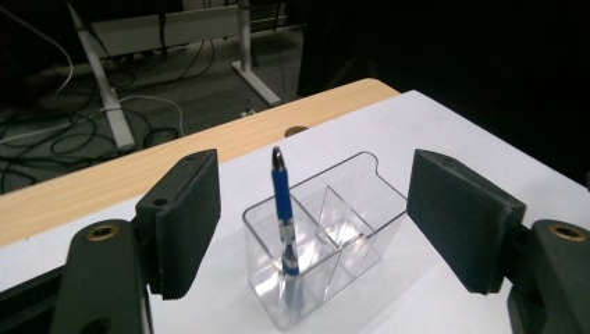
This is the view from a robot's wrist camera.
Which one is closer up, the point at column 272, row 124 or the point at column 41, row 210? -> point at column 41, row 210
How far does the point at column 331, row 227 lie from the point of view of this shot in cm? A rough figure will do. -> 32
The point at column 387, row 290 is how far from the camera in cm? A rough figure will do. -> 29
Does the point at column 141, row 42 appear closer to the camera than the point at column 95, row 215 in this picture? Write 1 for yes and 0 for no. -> 0
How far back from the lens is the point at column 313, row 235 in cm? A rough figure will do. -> 32
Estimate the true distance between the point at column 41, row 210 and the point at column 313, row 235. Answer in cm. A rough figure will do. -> 31
